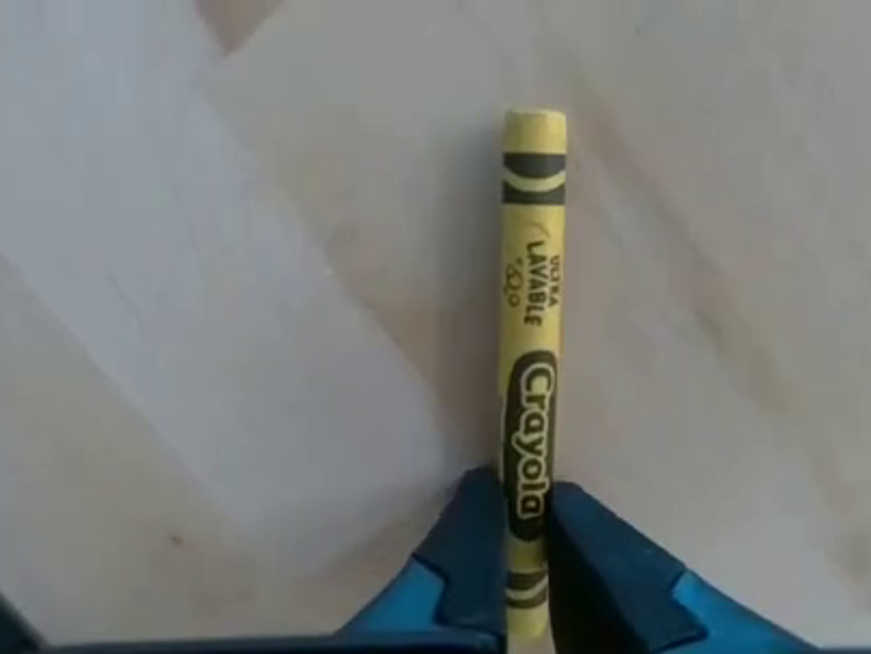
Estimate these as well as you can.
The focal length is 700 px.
Query: whats the distance to the yellow crayon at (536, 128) from the gripper fingers
In centimeters, please.
Result: 5.6
